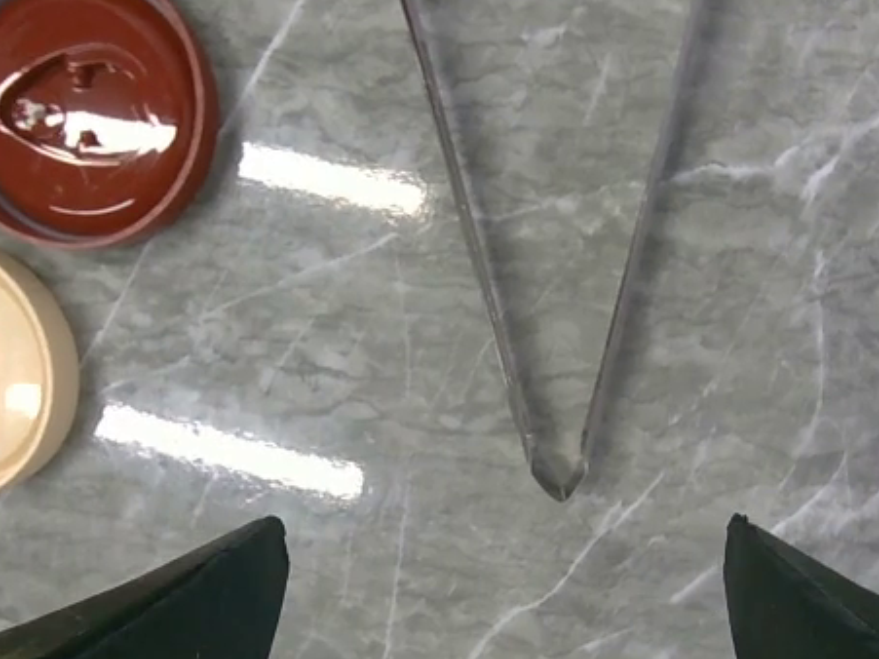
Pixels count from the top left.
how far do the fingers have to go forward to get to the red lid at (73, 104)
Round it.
22 centimeters

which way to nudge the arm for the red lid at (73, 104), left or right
left

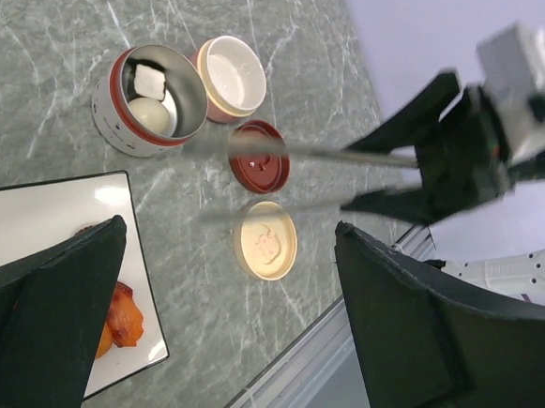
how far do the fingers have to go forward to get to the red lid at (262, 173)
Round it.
30 centimeters

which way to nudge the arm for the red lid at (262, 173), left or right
right

